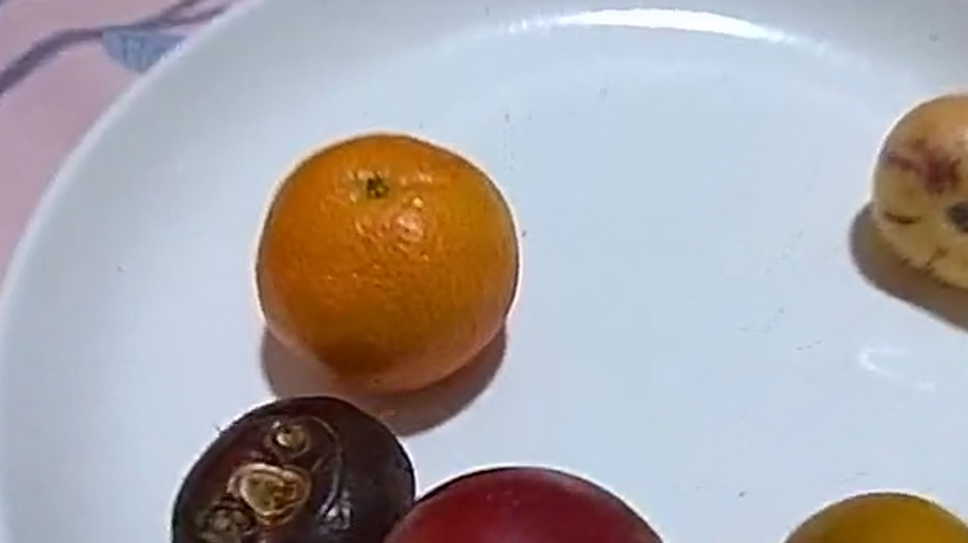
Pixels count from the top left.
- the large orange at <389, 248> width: 4.5 centimeters
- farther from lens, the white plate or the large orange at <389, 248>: the white plate
